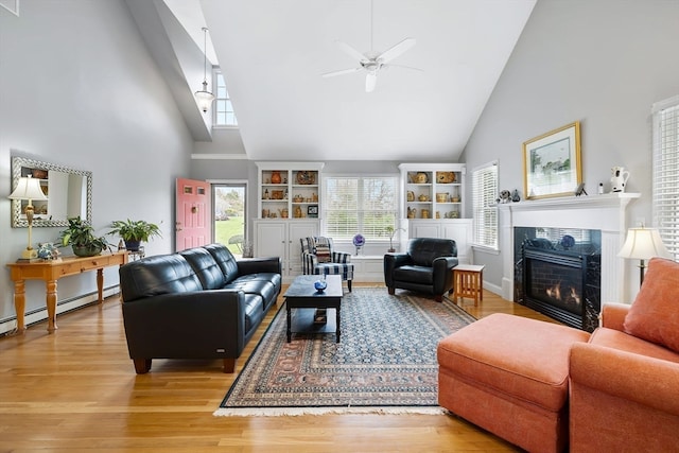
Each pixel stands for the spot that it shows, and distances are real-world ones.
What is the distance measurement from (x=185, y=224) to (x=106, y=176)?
1964 millimetres

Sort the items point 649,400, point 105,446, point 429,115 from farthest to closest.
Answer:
point 429,115
point 105,446
point 649,400

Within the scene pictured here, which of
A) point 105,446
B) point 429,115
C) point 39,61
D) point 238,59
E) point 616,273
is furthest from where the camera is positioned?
point 429,115

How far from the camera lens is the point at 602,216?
3156 mm

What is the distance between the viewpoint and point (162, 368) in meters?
2.63

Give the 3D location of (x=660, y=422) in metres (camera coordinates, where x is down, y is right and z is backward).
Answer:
(0.81, 1.32, -1.30)

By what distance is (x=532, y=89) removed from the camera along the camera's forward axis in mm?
4273

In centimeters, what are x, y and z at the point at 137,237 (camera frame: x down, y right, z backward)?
(16, -304, -477)

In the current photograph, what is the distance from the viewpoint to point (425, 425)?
193cm

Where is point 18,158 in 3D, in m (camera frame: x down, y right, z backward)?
(-0.74, -3.50, -3.46)

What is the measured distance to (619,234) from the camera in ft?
9.72

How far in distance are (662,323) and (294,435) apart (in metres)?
2.18

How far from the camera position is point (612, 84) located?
3.07 meters

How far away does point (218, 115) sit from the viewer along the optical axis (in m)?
7.37

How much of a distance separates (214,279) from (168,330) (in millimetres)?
1149

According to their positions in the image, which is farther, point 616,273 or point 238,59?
point 238,59

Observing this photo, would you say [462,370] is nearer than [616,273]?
Yes

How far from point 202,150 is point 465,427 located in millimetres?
7374

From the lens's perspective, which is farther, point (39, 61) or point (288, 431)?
point (39, 61)

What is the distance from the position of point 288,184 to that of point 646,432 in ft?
20.0

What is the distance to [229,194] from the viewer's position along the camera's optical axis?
7449 mm

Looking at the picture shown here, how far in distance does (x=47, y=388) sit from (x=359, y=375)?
232 centimetres

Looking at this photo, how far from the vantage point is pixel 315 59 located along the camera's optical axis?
489 centimetres
